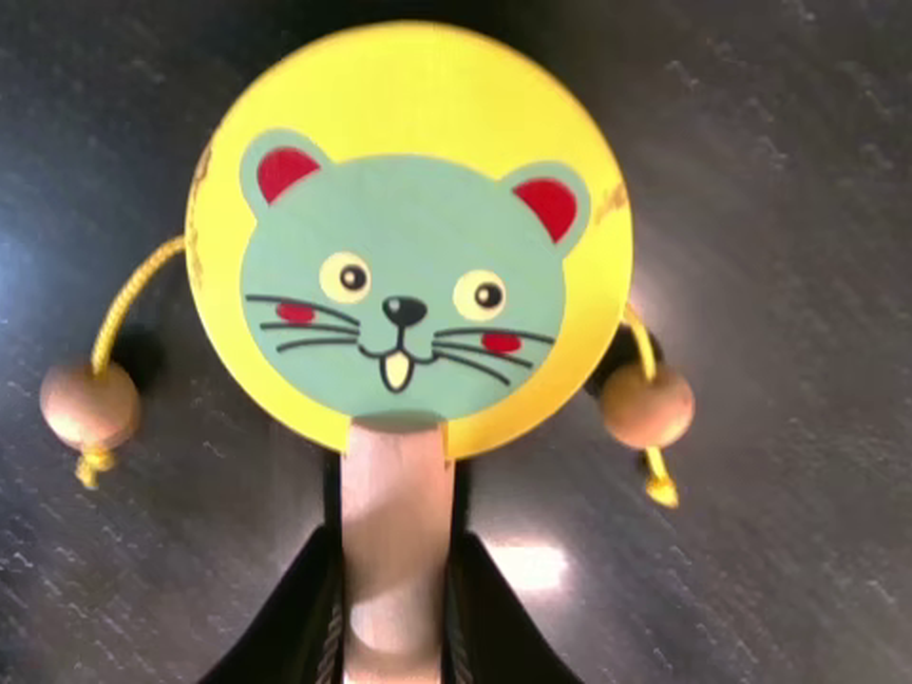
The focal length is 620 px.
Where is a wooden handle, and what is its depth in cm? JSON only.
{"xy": [396, 474], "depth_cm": 8.0}
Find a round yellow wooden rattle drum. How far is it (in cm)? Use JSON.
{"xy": [405, 240], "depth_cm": 7.1}
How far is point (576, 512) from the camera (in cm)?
10.3
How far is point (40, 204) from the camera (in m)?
0.082
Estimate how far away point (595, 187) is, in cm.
6.8
